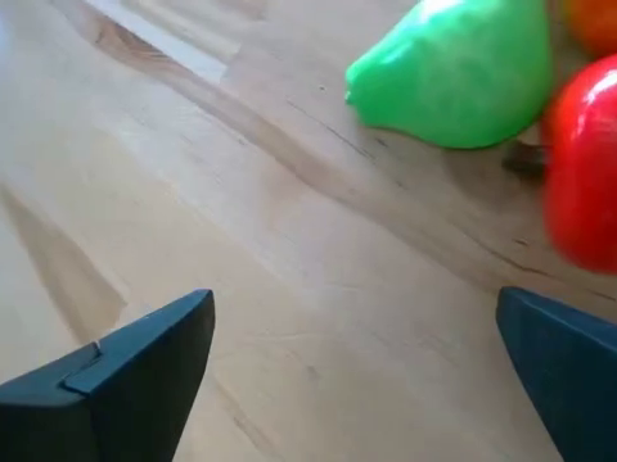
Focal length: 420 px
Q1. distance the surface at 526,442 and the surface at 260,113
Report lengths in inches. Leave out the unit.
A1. 5.3

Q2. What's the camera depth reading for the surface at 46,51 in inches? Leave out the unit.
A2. 8.8

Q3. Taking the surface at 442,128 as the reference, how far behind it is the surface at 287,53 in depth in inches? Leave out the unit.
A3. 1.5

